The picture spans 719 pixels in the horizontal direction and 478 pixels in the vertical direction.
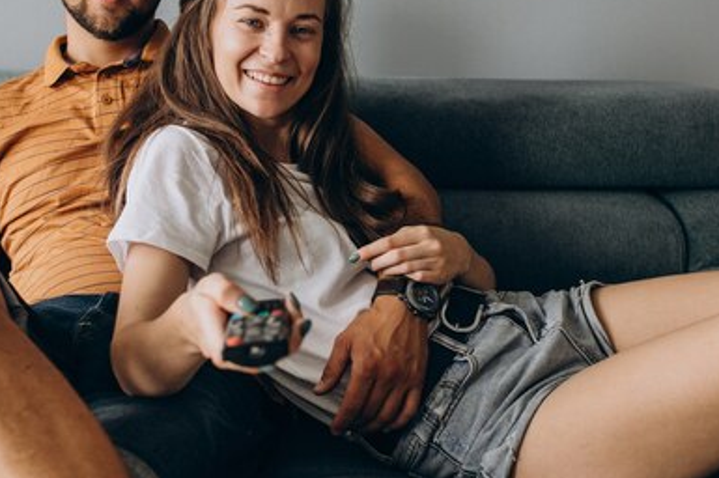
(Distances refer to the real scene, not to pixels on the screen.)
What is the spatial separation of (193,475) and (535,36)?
1354mm

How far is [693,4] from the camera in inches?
82.1

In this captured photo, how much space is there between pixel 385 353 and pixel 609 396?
0.26 meters

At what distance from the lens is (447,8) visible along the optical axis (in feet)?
6.72

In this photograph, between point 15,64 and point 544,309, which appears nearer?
point 544,309

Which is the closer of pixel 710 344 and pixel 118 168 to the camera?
pixel 710 344

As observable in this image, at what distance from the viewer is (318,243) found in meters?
1.28

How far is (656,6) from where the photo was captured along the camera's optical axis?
2082 mm

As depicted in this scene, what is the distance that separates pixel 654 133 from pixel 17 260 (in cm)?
113

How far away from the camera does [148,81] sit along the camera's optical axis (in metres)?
1.41

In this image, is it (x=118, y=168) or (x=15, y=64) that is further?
(x=15, y=64)

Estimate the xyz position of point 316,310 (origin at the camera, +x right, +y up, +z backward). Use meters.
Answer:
(-0.06, -0.09, -1.24)

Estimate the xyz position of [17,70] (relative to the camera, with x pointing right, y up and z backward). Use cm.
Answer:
(-69, 34, -192)

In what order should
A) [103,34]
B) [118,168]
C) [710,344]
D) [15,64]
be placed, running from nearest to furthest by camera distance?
[710,344], [118,168], [103,34], [15,64]

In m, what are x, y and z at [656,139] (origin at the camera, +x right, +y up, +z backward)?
(0.53, 0.18, -1.77)

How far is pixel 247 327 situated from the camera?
870 mm

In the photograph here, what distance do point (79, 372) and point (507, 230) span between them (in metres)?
0.80

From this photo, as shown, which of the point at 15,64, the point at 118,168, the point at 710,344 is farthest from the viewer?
the point at 15,64

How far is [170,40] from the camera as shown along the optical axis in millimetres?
1387

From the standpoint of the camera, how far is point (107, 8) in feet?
5.28

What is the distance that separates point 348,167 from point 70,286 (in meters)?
0.45

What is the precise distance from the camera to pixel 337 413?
123 centimetres

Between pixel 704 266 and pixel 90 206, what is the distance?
105cm
